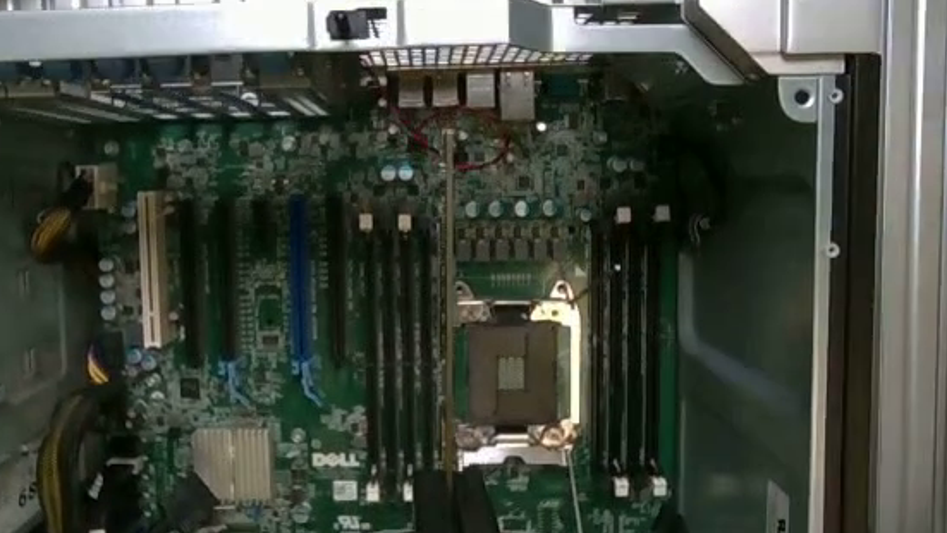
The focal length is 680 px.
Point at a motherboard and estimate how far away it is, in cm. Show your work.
Pixel: (275, 298)
Opposite edges: (125, 360), (675, 301)
Size in the image = √((675 − 125)² + (360 − 301)²) = 553 px
Physical size ≈ 31.0 cm
Distance = focal length × physical size ÷ size in the image = 680 × 31.0 ÷ 553 = 38.1 cm
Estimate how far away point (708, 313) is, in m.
0.342
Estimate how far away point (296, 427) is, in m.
0.388
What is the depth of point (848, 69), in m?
0.218
